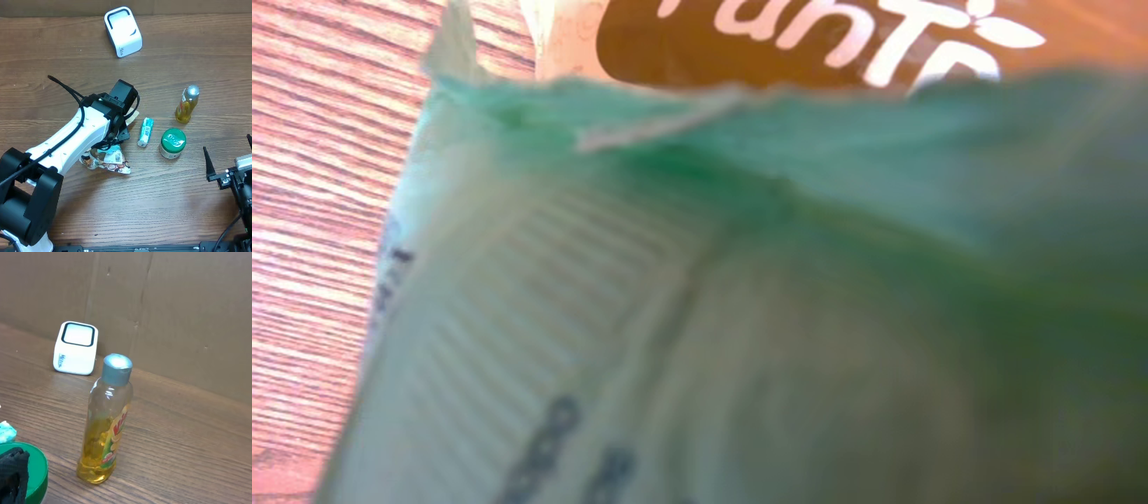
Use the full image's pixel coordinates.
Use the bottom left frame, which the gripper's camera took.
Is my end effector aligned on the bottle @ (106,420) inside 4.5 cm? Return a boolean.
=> false
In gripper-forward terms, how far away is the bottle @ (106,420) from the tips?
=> Approx. 0.131 m.
